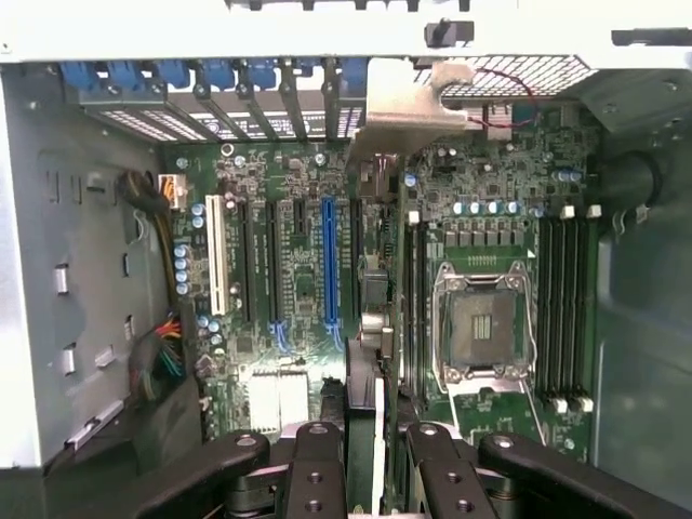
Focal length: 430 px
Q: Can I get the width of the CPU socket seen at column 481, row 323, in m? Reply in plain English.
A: To fit around the CPU socket seen at column 481, row 323, the fingers should spread 0.078 meters.
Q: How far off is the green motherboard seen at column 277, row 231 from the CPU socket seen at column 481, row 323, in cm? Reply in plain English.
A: The straight-line distance between the CPU socket seen at column 481, row 323 and the green motherboard seen at column 277, row 231 is 17.0 centimeters.
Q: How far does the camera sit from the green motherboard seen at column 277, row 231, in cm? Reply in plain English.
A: The green motherboard seen at column 277, row 231 appears at a camera distance of 31.0 centimeters.
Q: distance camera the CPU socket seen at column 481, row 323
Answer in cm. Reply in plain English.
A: In this image, the depth of the CPU socket seen at column 481, row 323 is roughly 32.7 centimeters.
